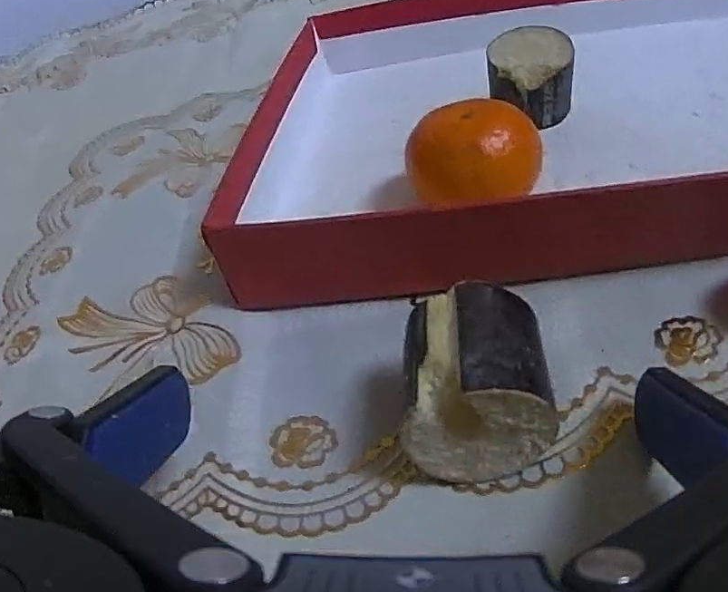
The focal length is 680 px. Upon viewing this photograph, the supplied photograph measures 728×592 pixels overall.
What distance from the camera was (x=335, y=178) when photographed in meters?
0.267

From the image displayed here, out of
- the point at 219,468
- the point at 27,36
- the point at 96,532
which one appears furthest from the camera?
the point at 27,36

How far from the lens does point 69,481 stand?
8.2cm

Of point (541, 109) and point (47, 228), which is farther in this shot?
point (47, 228)

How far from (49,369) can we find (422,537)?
0.469 ft

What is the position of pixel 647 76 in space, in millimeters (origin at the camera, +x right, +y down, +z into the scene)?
(126, -96, 270)

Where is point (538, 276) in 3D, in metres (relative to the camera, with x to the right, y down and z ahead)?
(0.051, -0.005, 0.194)

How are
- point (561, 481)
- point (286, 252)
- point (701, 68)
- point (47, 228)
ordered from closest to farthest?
point (561, 481) → point (286, 252) → point (701, 68) → point (47, 228)

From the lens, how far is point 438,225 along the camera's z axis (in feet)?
0.608

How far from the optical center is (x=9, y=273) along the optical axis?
0.275 metres

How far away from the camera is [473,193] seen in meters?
0.205

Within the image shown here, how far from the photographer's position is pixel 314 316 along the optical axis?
8.29 inches

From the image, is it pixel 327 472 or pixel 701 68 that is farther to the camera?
pixel 701 68

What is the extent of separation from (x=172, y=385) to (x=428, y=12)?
0.841ft

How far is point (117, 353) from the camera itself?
216 mm

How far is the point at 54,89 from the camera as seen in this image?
1.527 feet

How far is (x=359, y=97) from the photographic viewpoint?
1.049 ft

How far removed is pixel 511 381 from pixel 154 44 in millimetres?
451

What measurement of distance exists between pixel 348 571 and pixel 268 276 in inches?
5.81

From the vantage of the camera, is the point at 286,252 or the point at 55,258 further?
the point at 55,258

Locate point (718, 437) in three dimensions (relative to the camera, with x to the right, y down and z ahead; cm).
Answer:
(5.6, 2.4, 9.7)

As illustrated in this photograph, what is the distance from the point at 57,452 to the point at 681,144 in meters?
0.228

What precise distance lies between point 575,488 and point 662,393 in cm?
3.6
